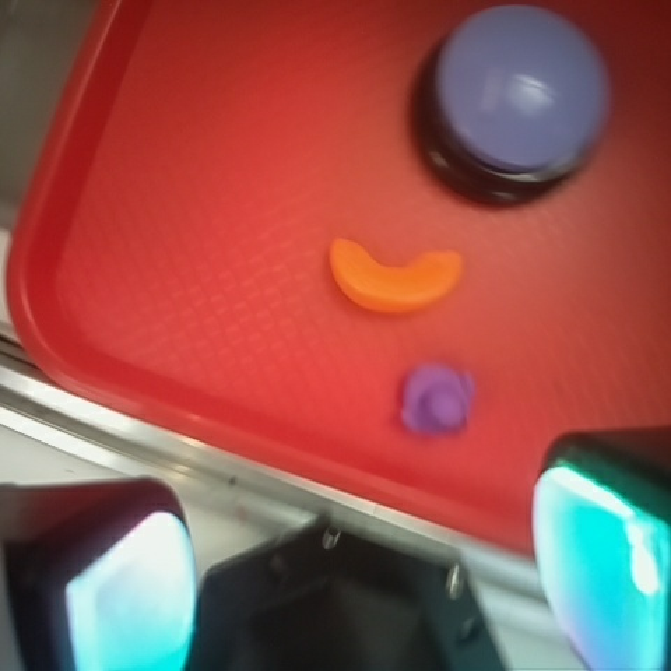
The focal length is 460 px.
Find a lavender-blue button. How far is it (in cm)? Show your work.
Position in the image: (520, 76)
Edges: (436, 81), (607, 98)
Span in the image = √((607 - 436)² + (98 - 81)²) = 172 px
True span ≈ 7.3 cm
Depth = focal length · true span / span in the image = 460 · 7.3 / 172 = 19.5 cm
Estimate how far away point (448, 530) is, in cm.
21.7
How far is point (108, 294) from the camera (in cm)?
21.8
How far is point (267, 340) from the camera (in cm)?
21.9
